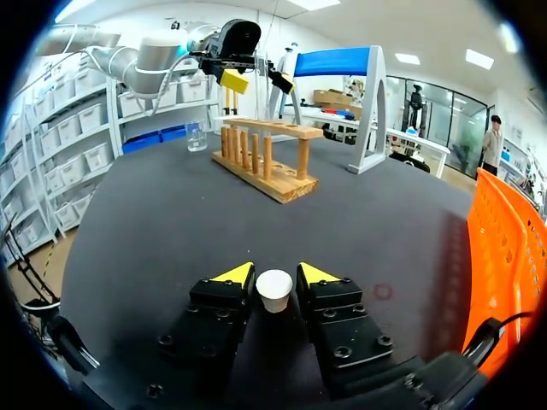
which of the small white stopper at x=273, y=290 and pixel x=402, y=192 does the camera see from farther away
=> My answer is pixel x=402, y=192.
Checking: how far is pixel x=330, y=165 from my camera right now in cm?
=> It's 34 cm away.
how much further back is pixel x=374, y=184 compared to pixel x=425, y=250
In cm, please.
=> It's 14 cm deeper.
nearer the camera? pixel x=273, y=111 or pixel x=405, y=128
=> pixel x=273, y=111
